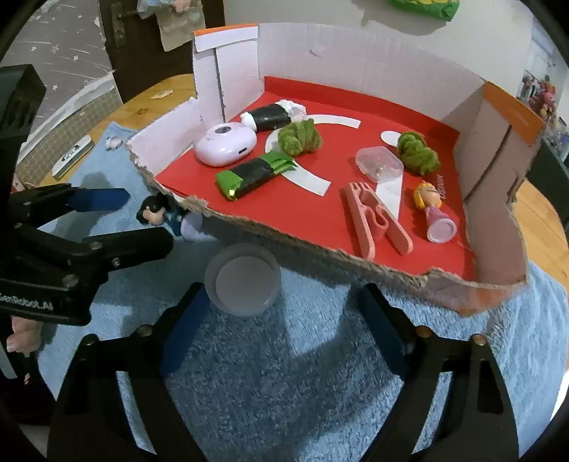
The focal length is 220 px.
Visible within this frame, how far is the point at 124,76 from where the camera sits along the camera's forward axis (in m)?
0.632

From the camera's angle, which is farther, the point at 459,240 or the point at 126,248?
the point at 459,240

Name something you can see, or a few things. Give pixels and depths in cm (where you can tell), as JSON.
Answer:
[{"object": "clear small container", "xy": [379, 165]}, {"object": "small translucent round cup", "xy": [244, 281], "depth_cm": 12.0}]

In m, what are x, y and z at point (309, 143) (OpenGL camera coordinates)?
(0.022, 0.067, -0.166)

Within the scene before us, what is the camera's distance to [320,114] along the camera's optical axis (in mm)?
226

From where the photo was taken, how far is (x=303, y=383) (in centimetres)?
8.9

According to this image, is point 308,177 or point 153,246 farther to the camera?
point 308,177

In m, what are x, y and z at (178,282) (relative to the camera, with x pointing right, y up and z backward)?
(-0.064, -0.034, -0.121)

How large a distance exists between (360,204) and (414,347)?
0.089m

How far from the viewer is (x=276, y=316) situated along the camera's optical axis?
0.110m

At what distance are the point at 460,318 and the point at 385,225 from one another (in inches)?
3.35

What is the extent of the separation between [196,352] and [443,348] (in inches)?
4.57

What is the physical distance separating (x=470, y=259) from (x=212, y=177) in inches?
7.84

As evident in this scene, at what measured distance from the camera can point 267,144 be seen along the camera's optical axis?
0.627 ft

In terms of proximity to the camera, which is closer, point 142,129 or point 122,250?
point 122,250

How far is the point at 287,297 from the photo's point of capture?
116 mm

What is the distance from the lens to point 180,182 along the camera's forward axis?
160mm

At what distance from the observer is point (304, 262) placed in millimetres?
128
